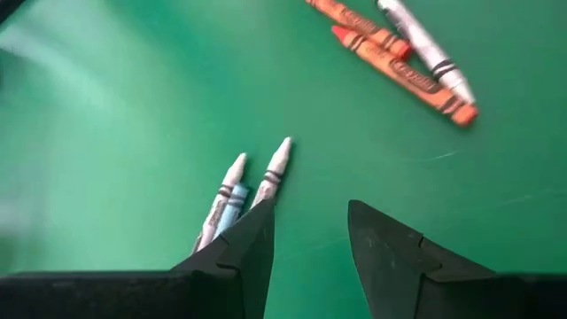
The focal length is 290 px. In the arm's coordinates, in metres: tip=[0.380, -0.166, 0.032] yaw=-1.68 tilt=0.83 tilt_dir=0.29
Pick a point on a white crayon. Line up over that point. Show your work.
White crayon: at (425, 51)
Where the gripper would land: (333, 225)
Offset right in the picture ~ 0.053 m
Offset up in the picture ~ 0.075 m
Picture right, in the arm's axes = (cos(yaw), sin(yaw)) = (cos(-1.68), sin(-1.68)) = (-0.109, -0.994)
Picture up, in the arm's axes = (-sin(yaw), cos(yaw)) = (0.994, -0.109)
Move = offset right * picture right + offset up * picture up = 0.053 * (-0.109, -0.994) + 0.075 * (0.994, -0.109) = (0.069, -0.061) m
Goal = tip + move = (0.380, -0.166) + (0.069, -0.061) = (0.449, -0.227) m
Distance to move = sqrt(0.069**2 + (-0.061)**2) = 0.092 m
Lined up to begin with (within 0.02 m)? 0.092 >= 0.02, so no
